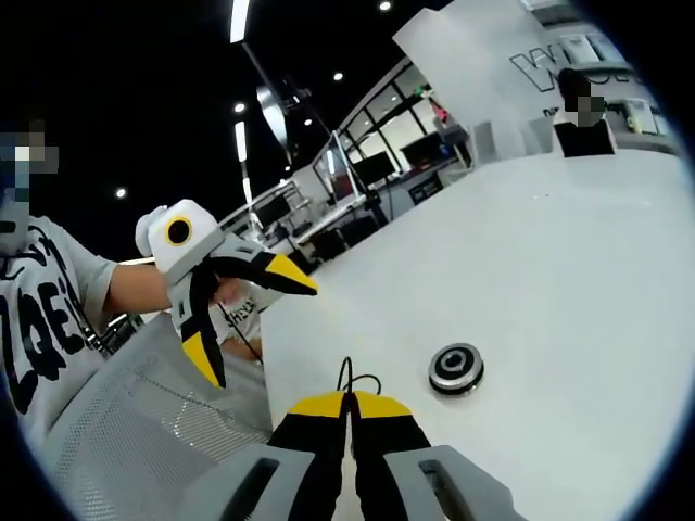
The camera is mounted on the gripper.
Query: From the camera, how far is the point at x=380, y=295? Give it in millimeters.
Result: 342 mm
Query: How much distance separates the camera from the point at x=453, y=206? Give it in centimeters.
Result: 54.1 cm
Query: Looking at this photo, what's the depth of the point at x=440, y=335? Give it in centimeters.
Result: 20.9 cm
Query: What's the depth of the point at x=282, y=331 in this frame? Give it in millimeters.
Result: 408 mm
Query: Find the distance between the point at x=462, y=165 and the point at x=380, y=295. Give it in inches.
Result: 83.7 in
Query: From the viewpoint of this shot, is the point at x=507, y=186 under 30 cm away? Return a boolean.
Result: False
